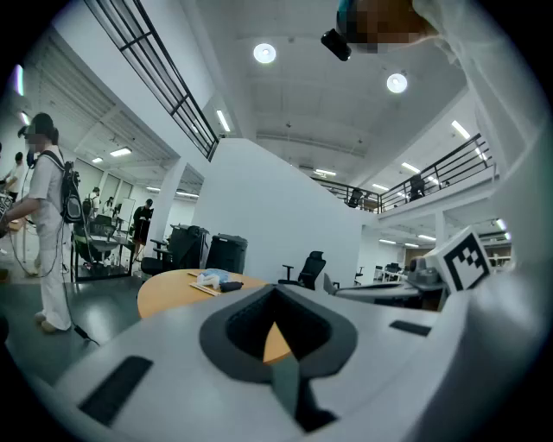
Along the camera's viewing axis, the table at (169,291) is 0.50 m out.
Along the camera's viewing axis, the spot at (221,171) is 2.91 m out.
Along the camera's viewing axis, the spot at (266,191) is 2.78 m out.
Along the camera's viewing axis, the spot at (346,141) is 4.90 m out.
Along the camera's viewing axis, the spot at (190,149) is 2.20 m out.
